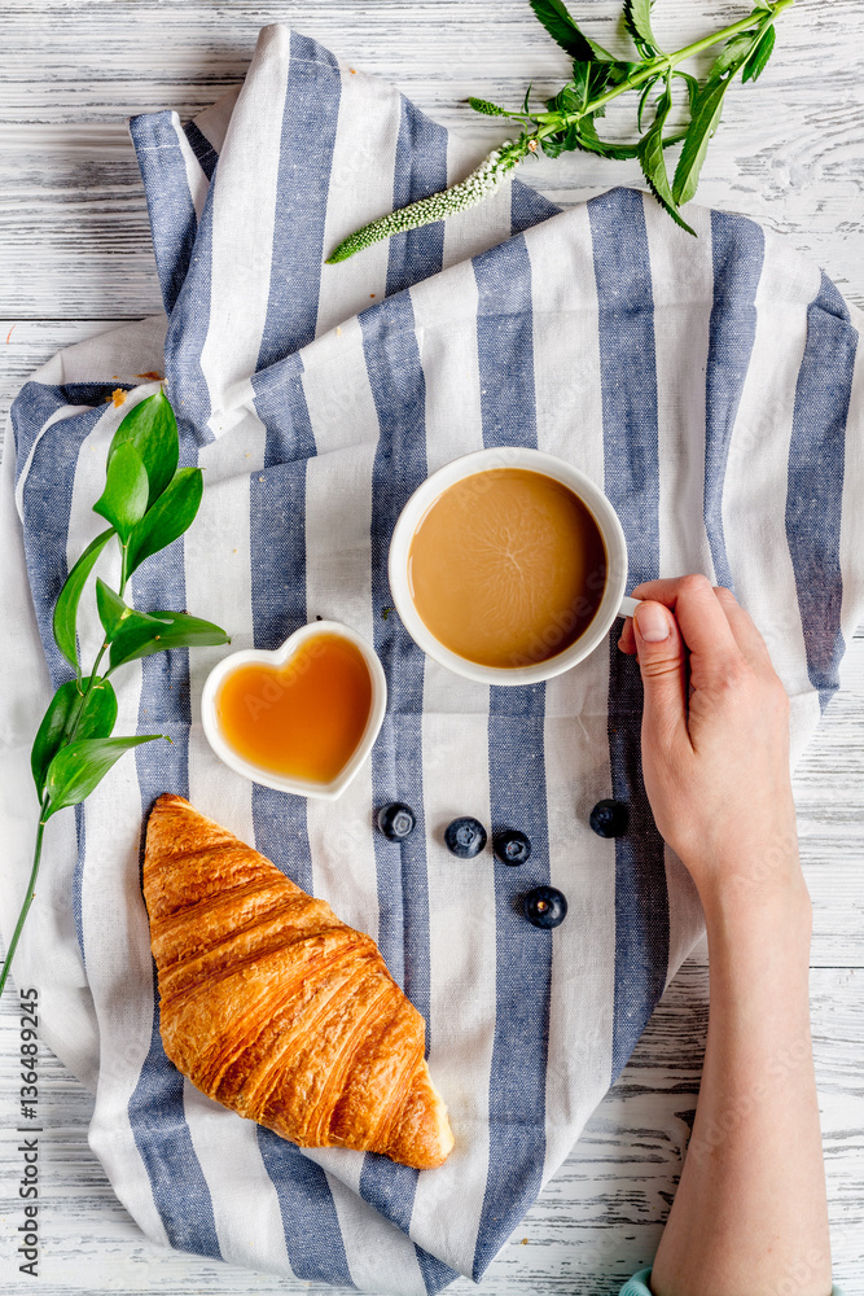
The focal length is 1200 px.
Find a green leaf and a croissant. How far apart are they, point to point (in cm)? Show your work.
Green leaf: pixel (658, 161), depth ≈ 44.3 cm
Croissant: pixel (281, 1001), depth ≈ 45.4 cm
Difference across the image ≈ 34.2 cm
Depth difference = 45.4 − 44.3 = 1.1 cm
Straight-line distance = √(difference across the image² + depth difference²) = √(34.2² + 1.1²) = 34.2 cm
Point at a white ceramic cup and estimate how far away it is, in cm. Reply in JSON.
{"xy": [599, 515], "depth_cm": 44.2}
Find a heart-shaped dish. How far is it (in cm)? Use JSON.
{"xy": [284, 700], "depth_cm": 48.1}
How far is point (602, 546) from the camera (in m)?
0.446
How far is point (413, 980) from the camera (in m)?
0.489
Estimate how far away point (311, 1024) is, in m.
0.454
